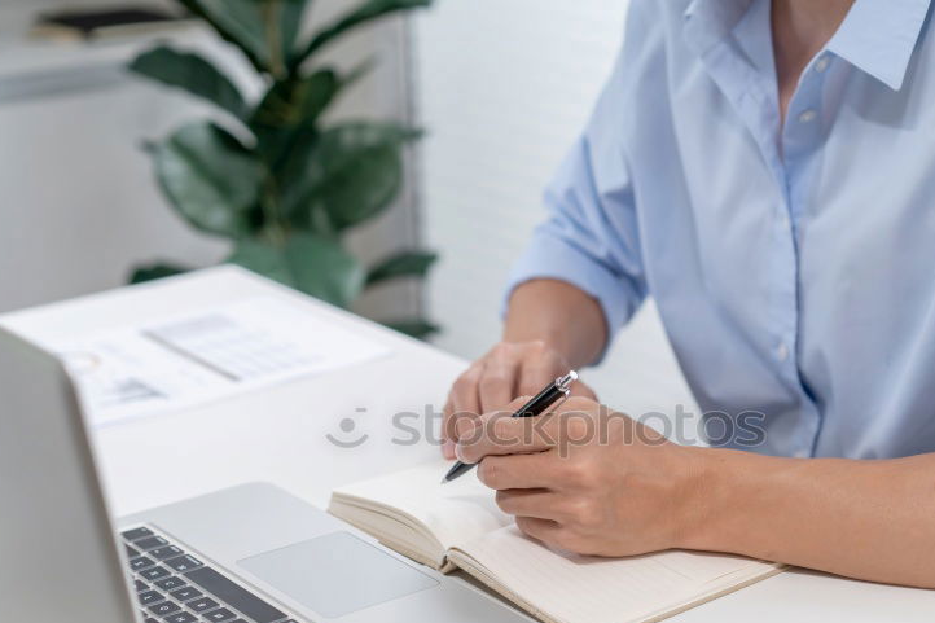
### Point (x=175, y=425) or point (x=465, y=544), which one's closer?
That's point (x=465, y=544).

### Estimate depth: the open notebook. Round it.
Estimated at 1.3 m.

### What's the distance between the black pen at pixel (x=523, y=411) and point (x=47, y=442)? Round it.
It comes to 0.4 m.

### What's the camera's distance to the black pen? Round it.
1.4 m or so.

